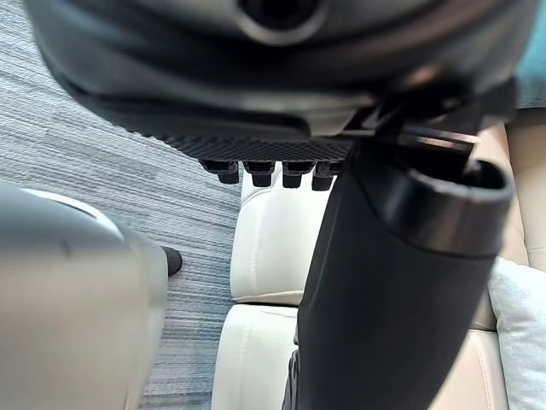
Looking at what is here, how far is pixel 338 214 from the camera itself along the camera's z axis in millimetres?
60

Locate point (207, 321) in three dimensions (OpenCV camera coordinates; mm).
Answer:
(-174, 237, 584)

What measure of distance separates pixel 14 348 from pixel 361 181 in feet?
0.562

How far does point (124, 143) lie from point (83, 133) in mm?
79

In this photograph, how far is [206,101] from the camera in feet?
0.159

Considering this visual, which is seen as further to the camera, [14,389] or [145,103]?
[14,389]

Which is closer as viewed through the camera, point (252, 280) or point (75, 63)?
point (75, 63)

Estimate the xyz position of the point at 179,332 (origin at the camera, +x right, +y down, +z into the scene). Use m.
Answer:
(-0.225, 0.248, 0.552)

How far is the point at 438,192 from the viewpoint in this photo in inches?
1.71

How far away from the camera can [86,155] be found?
1.808 ft

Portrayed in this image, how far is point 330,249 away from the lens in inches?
2.44

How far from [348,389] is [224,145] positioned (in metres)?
0.071

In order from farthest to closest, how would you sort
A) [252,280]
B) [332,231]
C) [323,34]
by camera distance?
[252,280]
[332,231]
[323,34]

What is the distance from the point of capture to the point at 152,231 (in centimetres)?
57.4

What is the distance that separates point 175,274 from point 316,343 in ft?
1.893

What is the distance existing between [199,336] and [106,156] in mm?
452

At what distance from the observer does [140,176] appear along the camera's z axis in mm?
591

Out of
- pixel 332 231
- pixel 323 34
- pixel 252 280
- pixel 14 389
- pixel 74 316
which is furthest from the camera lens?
pixel 252 280

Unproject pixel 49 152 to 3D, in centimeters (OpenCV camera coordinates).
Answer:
(-48.3, -13.5, 52.2)

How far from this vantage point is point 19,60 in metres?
0.536

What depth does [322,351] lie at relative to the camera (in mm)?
66

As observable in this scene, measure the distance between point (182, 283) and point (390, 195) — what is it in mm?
605
